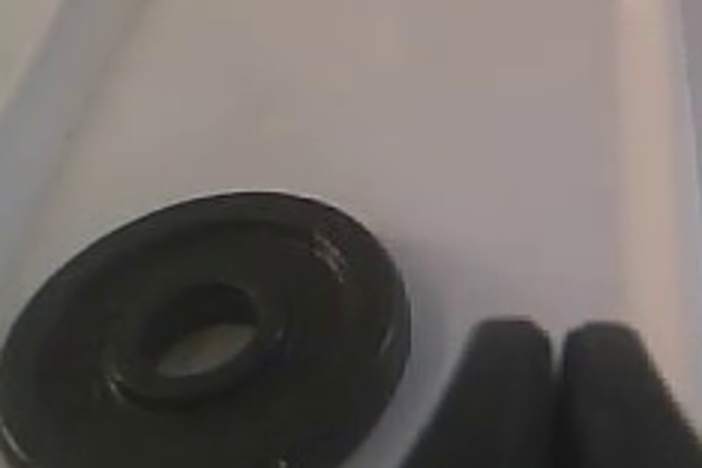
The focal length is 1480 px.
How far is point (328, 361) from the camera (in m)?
0.321
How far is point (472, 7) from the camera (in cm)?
43.8
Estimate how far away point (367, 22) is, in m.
0.437
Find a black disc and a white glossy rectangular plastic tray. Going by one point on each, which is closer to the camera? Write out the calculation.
Black disc: pixel (145, 442), depth ≈ 31.1 cm
White glossy rectangular plastic tray: pixel (460, 76), depth ≈ 41.2 cm
Compare the depths: 31.1 < 41.2
Closer: black disc
